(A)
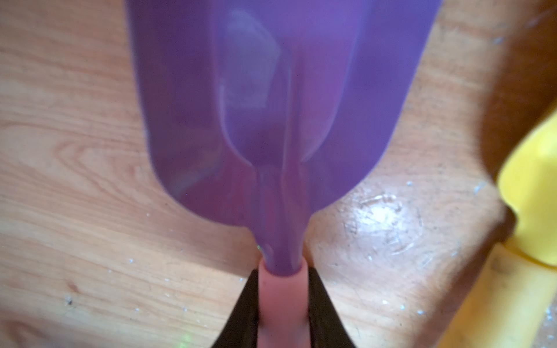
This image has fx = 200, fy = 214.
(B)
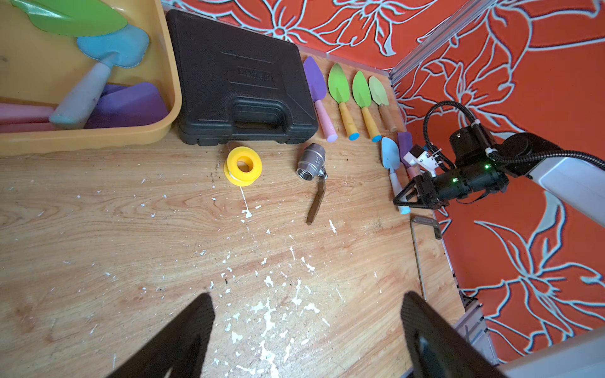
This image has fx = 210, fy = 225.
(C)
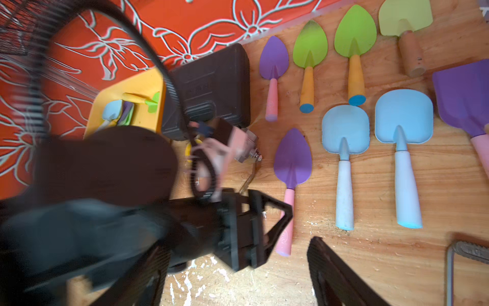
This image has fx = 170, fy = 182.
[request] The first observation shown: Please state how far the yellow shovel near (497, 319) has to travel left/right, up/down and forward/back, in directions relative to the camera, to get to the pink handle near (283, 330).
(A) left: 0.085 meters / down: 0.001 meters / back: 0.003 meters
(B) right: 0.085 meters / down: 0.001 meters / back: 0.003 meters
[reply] (A)
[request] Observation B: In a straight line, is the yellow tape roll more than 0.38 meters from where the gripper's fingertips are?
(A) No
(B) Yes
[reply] (A)
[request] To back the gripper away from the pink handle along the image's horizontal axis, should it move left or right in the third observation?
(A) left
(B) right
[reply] (A)
